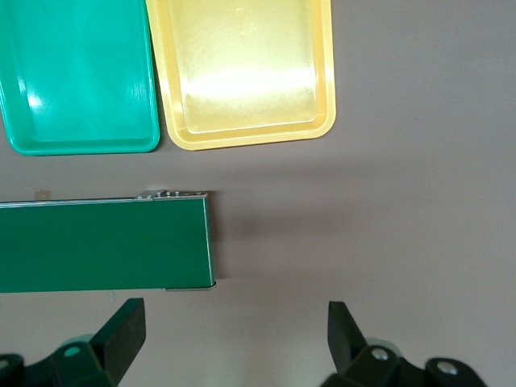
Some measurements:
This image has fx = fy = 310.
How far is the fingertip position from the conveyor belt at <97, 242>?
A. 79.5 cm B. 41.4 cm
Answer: B. 41.4 cm
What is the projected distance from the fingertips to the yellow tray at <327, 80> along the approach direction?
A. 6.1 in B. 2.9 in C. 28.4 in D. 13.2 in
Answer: D. 13.2 in
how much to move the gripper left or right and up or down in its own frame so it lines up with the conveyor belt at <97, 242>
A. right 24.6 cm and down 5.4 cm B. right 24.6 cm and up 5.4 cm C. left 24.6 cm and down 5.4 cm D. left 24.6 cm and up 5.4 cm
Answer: C. left 24.6 cm and down 5.4 cm
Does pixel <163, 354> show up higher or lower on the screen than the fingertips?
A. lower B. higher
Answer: A. lower
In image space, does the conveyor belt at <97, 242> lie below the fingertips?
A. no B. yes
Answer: A. no
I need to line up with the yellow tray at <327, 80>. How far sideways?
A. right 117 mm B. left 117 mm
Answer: A. right 117 mm
